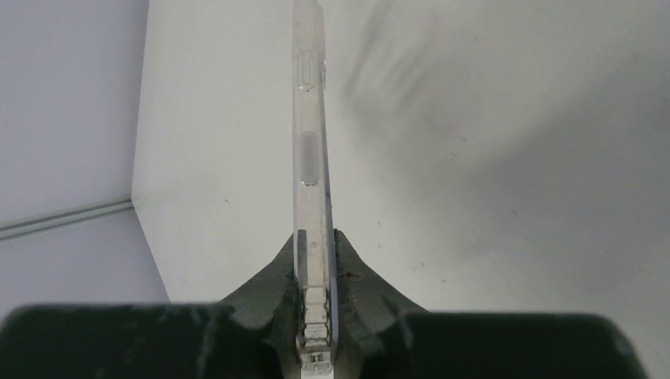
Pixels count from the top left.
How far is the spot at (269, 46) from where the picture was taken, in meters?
0.31 meters
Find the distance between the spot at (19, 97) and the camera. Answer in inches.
22 inches
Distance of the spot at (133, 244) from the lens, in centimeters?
88 centimeters
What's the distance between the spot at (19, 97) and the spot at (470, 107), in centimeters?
67 centimeters
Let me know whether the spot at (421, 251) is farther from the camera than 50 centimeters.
no
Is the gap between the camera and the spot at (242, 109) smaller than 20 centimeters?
no
